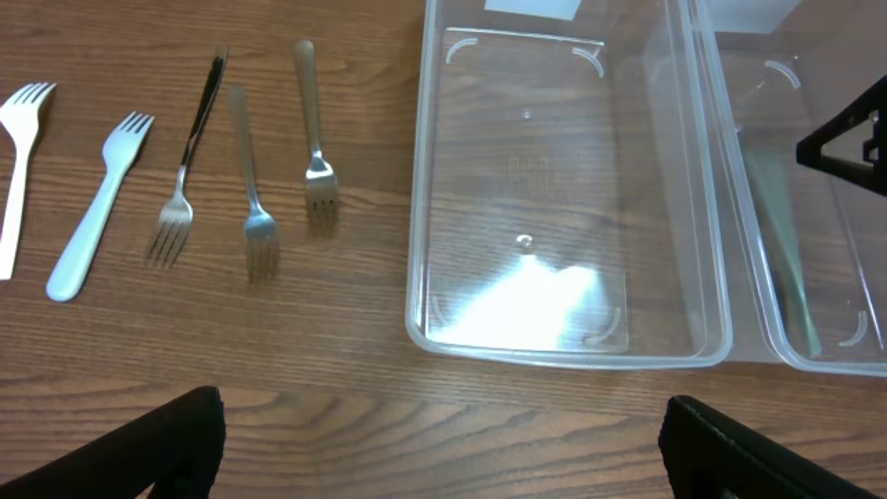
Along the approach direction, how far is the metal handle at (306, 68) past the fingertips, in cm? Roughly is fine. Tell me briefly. 35 centimeters.
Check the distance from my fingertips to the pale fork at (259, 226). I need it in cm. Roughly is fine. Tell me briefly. My estimate: 29 centimeters.
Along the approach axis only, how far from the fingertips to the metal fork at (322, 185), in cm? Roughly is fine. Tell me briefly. Looks like 27 centimeters.
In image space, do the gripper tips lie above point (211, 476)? Yes.
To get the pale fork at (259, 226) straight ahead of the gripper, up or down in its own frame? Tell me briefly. Go down.
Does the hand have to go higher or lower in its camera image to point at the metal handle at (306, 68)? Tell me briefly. The answer is up.
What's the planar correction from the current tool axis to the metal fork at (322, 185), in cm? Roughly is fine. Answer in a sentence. Move the gripper 10 centimeters to the left and 4 centimeters down.
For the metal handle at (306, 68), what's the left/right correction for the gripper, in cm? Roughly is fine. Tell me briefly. 12 centimeters to the left, roughly.
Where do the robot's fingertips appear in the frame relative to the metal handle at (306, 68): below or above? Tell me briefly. The robot's fingertips appear below the metal handle at (306, 68) in the frame.
